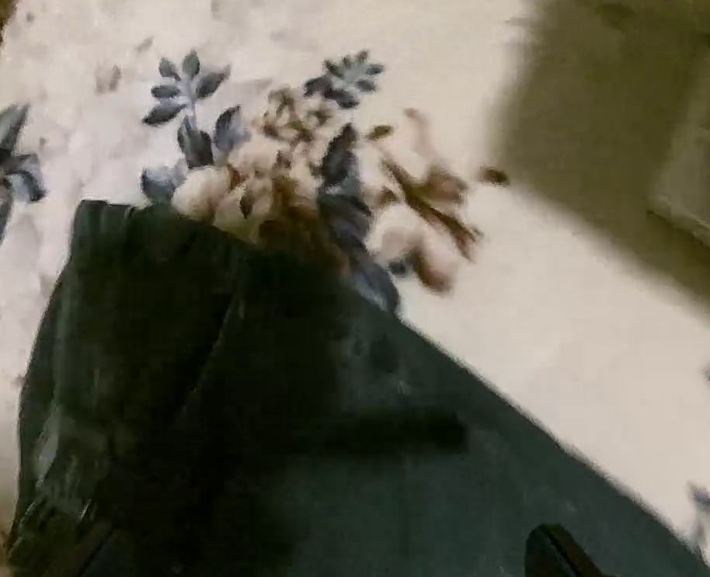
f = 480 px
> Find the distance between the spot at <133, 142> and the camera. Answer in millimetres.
231 mm.
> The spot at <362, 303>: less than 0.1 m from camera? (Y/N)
N.
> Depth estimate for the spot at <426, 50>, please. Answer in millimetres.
198 mm.
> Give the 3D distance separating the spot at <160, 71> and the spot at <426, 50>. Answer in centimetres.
14.1 cm.
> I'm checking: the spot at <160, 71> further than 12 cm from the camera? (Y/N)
Y.
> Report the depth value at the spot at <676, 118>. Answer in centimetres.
17.2 cm.
